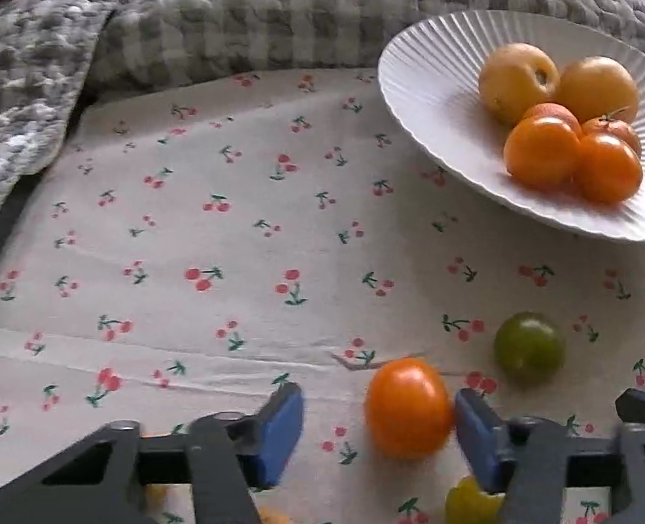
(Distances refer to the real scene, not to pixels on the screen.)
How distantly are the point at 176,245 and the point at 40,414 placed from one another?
10.3 cm

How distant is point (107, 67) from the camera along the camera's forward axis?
11.87 inches

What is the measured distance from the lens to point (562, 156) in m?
0.194

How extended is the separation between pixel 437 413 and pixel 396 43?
20.6 centimetres

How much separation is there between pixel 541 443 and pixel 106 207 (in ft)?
0.790

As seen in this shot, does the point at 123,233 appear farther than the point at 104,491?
Yes

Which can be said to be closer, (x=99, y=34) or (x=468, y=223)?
(x=468, y=223)

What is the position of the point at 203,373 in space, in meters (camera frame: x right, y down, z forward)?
(-0.048, 0.044, 0.188)

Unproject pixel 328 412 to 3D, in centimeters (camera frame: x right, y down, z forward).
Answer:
(0.1, 5.6, 17.6)

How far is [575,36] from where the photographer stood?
280 mm

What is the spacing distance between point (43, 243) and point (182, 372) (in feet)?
0.396

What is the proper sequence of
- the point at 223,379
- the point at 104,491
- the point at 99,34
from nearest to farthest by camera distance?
the point at 104,491 < the point at 223,379 < the point at 99,34

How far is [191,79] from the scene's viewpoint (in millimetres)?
311

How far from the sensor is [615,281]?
7.99 inches

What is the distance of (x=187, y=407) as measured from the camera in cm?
17.9

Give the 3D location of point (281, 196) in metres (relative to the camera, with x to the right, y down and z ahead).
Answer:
(-0.021, -0.033, 0.245)

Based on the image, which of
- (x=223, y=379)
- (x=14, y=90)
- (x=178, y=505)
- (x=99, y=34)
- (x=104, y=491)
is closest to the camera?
(x=104, y=491)

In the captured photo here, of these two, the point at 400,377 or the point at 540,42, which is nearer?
the point at 400,377

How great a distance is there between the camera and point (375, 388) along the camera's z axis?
0.160m

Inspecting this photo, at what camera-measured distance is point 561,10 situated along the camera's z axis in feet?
0.943

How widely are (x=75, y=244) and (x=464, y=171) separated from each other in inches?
7.68

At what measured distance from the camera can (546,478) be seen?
7.1 centimetres

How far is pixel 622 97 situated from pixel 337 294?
0.195 meters
